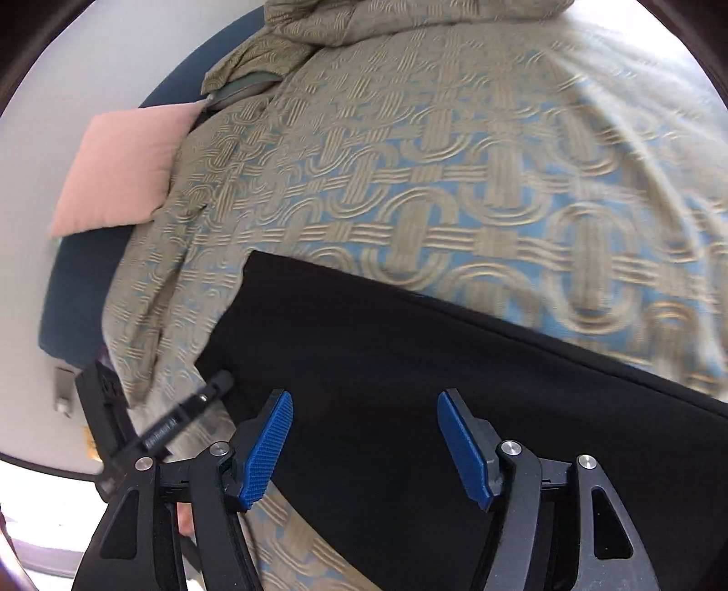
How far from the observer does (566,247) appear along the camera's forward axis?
127mm

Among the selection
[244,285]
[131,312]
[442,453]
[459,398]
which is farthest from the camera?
[131,312]

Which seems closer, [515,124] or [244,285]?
[515,124]

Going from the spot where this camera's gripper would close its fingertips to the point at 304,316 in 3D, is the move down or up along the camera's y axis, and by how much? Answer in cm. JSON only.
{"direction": "up", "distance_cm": 3.7}

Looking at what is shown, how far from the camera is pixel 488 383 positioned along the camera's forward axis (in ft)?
0.434

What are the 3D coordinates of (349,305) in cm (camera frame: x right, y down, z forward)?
(-1.1, -0.8, 18.7)

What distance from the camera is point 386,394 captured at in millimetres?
160

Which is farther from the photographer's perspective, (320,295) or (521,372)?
(320,295)

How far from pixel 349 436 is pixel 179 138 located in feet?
2.600

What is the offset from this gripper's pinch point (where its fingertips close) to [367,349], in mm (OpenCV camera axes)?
(0, -16, 45)

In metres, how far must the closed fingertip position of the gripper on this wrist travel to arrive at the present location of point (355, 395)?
0.043

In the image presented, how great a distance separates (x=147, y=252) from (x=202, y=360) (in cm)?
32.4

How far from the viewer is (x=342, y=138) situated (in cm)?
25.2

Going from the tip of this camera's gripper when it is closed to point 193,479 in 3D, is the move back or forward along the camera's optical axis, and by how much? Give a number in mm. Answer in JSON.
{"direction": "back", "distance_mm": 74}

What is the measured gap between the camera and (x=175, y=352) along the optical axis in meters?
0.319

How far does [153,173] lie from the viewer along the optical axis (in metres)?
0.461

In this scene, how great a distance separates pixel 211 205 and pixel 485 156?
15.80 inches

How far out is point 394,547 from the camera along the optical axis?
127 mm

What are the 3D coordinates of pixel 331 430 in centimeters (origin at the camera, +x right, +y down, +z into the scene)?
(-2.3, 7.5, 17.3)

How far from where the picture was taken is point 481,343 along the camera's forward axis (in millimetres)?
139

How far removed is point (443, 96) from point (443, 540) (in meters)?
0.351

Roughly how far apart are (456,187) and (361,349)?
0.129 meters

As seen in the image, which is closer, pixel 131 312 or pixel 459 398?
pixel 459 398

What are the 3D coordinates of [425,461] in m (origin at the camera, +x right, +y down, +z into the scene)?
(0.033, 0.080, 0.137)

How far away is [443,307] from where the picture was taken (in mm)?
153

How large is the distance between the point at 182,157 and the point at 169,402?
1.650ft

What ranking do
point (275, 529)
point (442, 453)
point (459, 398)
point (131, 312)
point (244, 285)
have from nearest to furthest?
1. point (459, 398)
2. point (442, 453)
3. point (275, 529)
4. point (244, 285)
5. point (131, 312)
